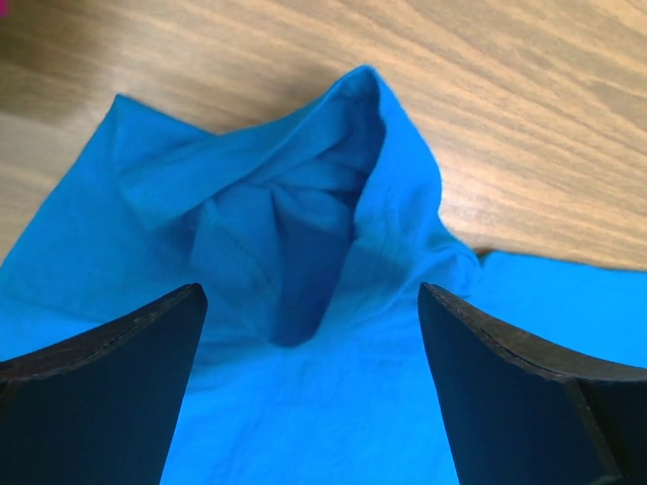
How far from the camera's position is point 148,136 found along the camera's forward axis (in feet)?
0.481

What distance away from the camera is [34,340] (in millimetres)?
160

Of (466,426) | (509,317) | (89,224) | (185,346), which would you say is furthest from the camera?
(509,317)

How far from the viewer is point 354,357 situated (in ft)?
0.632

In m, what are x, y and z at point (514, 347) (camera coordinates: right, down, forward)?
(0.041, 0.021, 0.085)

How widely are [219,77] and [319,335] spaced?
0.114 meters

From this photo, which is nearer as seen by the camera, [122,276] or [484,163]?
[122,276]

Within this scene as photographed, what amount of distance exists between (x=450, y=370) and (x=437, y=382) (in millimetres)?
16

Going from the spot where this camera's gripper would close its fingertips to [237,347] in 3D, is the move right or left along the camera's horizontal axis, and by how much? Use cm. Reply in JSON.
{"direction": "left", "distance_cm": 3.4}

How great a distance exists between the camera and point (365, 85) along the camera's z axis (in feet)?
0.486

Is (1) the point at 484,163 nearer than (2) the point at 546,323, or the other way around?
(1) the point at 484,163

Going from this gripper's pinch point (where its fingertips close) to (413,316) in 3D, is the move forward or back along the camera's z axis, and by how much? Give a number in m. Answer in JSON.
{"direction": "forward", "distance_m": 0.043}

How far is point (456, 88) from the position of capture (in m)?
0.171

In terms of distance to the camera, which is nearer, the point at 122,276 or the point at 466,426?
the point at 466,426

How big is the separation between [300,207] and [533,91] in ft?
0.395

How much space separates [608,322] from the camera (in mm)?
230

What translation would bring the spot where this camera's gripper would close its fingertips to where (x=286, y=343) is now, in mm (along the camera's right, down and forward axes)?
(-11, 25, 22)

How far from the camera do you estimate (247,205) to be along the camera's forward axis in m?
0.158

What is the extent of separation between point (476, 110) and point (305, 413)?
16.3 cm

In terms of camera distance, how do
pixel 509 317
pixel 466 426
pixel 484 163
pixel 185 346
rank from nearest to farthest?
pixel 466 426 → pixel 185 346 → pixel 484 163 → pixel 509 317

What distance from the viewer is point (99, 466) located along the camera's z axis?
3.24 inches

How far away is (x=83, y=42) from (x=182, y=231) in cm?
7.4

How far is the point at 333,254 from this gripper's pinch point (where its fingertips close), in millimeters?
25

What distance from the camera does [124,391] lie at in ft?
0.300

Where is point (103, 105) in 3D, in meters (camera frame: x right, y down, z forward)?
(-0.081, -0.052, 0.143)

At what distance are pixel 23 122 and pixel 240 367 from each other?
0.415 ft

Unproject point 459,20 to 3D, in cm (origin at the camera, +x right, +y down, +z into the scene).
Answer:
(5.6, -9.5, 16.4)
